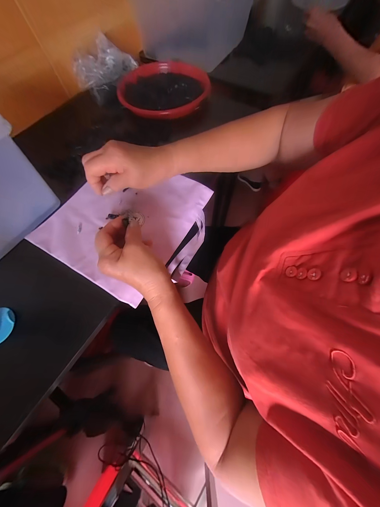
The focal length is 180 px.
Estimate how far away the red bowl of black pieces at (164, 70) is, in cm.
47.7
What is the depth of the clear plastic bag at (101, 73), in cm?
47.7
